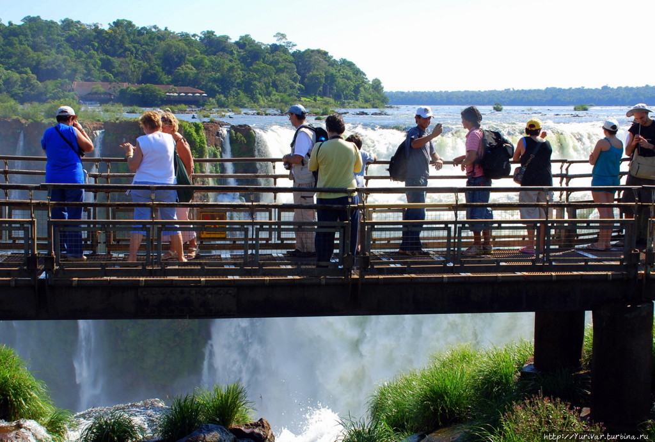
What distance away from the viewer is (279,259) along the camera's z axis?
311 inches

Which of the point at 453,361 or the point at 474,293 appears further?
the point at 453,361

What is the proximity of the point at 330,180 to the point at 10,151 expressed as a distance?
41.9 meters

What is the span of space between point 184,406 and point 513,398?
4.81 m

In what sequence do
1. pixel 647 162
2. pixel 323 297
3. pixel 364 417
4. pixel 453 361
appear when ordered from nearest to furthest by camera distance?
pixel 323 297
pixel 647 162
pixel 453 361
pixel 364 417

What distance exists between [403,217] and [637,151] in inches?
127

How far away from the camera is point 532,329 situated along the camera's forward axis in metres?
21.6

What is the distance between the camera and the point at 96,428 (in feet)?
33.8

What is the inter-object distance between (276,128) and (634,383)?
3334 centimetres

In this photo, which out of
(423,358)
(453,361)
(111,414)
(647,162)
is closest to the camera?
(647,162)

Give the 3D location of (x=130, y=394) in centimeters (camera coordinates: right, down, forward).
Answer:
(-685, 606, 2452)

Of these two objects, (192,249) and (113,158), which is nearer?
(192,249)

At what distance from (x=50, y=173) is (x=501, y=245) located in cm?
542

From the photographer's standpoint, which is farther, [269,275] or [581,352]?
[581,352]

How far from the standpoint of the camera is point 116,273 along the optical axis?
23.1 ft

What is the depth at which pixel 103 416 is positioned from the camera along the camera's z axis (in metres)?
11.0

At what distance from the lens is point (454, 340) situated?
884 inches

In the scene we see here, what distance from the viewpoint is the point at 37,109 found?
52.2 meters

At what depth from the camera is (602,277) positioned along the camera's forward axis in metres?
7.49

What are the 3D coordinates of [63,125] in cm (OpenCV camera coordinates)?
(-291, -106, 776)

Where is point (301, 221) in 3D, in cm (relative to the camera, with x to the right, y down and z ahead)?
(-30, 0, 806)

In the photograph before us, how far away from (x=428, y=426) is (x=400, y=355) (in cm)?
1247

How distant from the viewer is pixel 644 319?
7.62 metres
